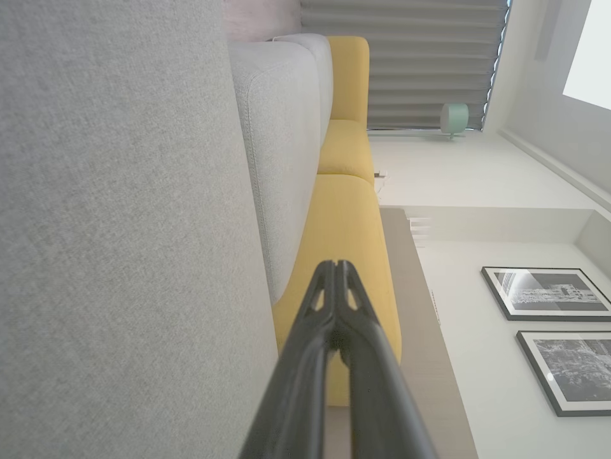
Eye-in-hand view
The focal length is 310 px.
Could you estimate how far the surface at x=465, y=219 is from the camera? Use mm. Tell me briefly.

The surface at x=465, y=219 has a depth from the camera of 2016 mm.

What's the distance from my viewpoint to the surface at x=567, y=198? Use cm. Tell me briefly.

The surface at x=567, y=198 has a depth from the camera of 203.5 cm.

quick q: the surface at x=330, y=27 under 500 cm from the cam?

yes

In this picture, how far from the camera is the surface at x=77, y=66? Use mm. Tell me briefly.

The distance between the lens and the surface at x=77, y=66 is 153 mm.

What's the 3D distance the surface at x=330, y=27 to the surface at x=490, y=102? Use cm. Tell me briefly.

The Euclidean distance from the surface at x=330, y=27 to the surface at x=490, y=102 measures 191.1 cm.

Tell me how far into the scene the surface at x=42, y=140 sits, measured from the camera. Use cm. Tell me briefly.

From the lens, the surface at x=42, y=140 is about 13.6 cm away.

